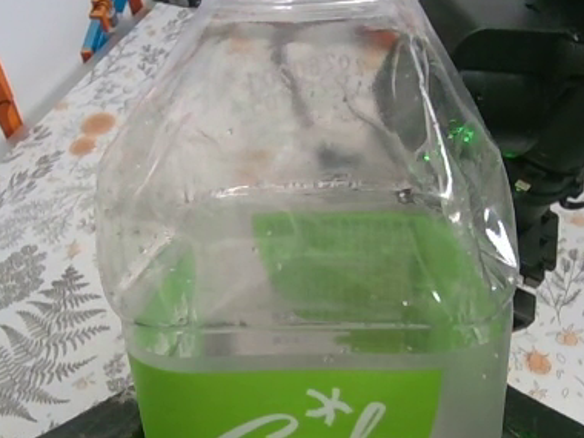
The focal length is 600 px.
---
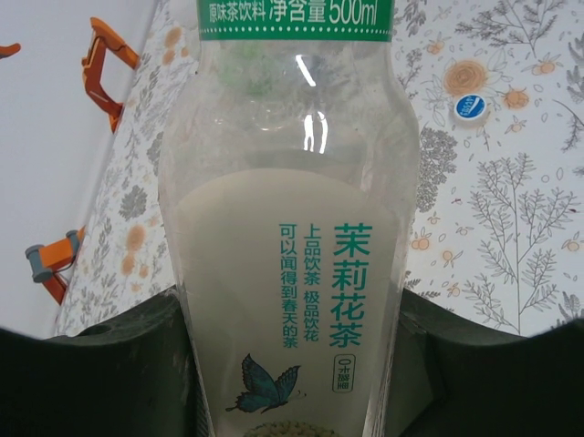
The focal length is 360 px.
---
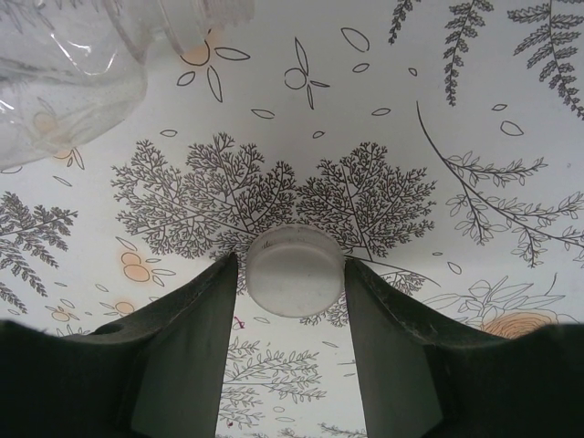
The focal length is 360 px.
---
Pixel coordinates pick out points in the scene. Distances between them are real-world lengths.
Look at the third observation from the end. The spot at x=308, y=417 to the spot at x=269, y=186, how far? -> 1.1 inches
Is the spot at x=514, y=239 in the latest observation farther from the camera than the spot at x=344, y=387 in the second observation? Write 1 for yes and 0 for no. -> 1
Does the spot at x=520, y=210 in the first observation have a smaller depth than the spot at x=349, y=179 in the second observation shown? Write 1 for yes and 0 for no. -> 0
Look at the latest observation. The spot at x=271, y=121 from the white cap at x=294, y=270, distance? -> 2.2 inches
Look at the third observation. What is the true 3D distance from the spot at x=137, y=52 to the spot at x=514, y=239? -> 5.9 inches
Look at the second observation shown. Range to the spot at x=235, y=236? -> 2.7 inches
